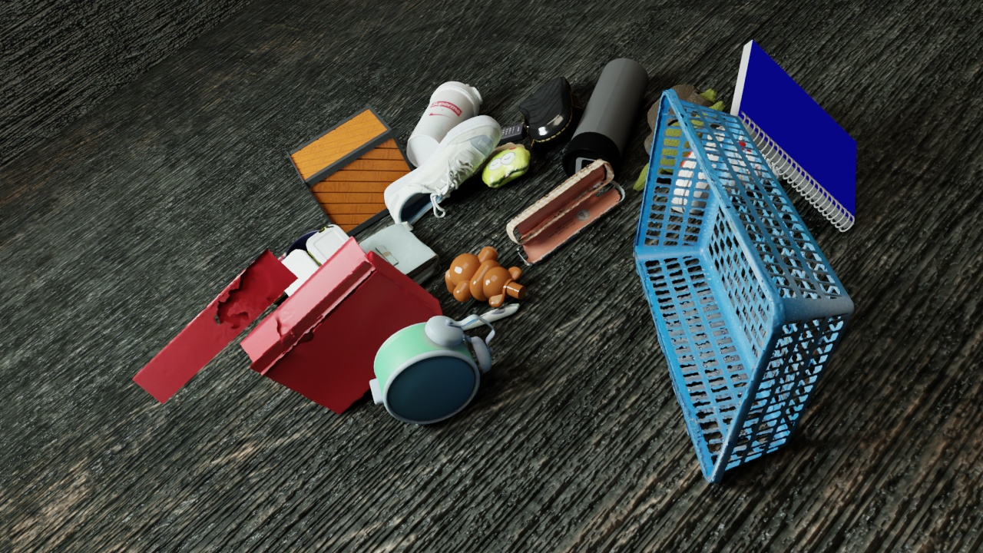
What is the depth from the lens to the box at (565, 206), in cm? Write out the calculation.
Edges: (511, 241), (612, 168)
Actual size across the view ≈ 18.1 cm
Size in pixels = √((612 − 511)² + (241 − 168)²) = 125 px
Focal length ≈ 700 px
Depth = focal length × actual size ÷ size in pixels = 700 × 18.1 ÷ 125 = 101.4 cm
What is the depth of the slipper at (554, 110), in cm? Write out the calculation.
Edges: (526, 132), (580, 104)
Actual size across the view ≈ 10.4 cm
Size in pixels = √((580 − 526)² + (132 − 104)²) = 61 px
Depth = focal length × actual size ÷ size in pixels = 700 × 10.4 ÷ 61 = 119.3 cm
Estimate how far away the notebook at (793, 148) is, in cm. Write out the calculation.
Edges: (749, 41), (846, 229)
Actual size across the view ≈ 26.3 cm
Size in pixels = √((846 − 749)² + (229 − 41)²) = 212 px
Depth = focal length × actual size ÷ size in pixels = 700 × 26.3 ÷ 212 = 86.8 cm
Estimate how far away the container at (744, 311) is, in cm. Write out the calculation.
Edges: (670, 90), (786, 443)
Actual size across the view ≈ 39.2 cm
Size in pixels = √((786 − 670)² + (443 − 90)²) = 372 px
Depth = focal length × actual size ÷ size in pixels = 700 × 39.2 ÷ 372 = 73.8 cm
